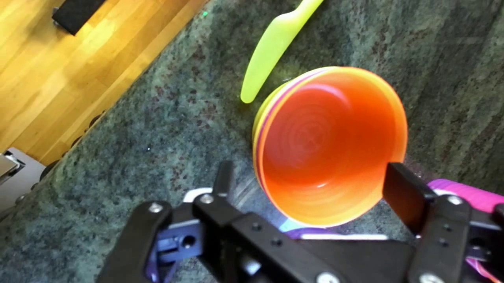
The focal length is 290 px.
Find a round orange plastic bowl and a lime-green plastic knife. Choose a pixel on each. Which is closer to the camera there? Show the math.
Round orange plastic bowl: pixel (331, 131), depth ≈ 26.5 cm
Lime-green plastic knife: pixel (284, 28), depth ≈ 23.1 cm
Depths: 23.1 < 26.5
Closer: lime-green plastic knife
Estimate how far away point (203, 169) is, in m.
0.25
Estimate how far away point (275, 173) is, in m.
0.26
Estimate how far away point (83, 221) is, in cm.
23.4
